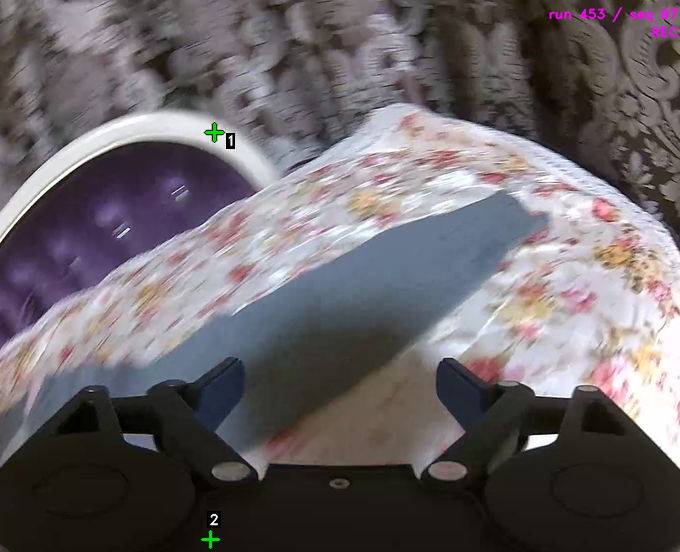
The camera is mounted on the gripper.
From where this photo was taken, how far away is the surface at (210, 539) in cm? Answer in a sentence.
The z-distance from the camera to the surface at (210, 539) is 4.0 centimeters.

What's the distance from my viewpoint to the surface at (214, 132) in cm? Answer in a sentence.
The camera sees the surface at (214, 132) at a depth of 44.3 centimeters.

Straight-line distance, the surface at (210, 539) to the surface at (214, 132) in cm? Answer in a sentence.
The actual distance between the surface at (210, 539) and the surface at (214, 132) is close to 48.7 centimeters.

